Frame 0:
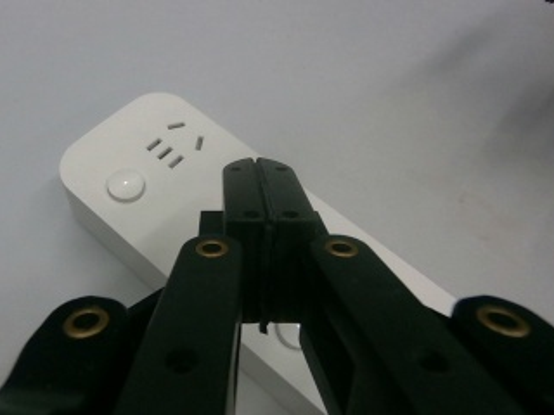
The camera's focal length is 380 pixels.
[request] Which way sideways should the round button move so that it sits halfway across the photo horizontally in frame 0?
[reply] right
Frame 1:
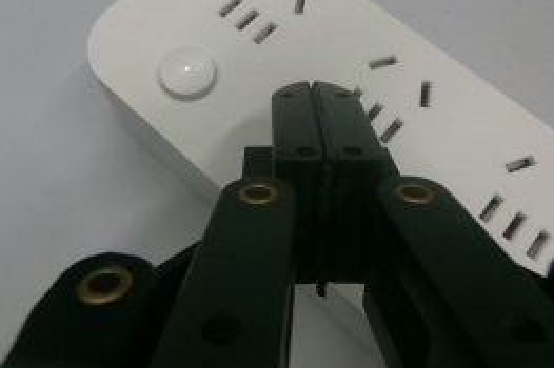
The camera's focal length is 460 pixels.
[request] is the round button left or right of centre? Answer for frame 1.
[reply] left
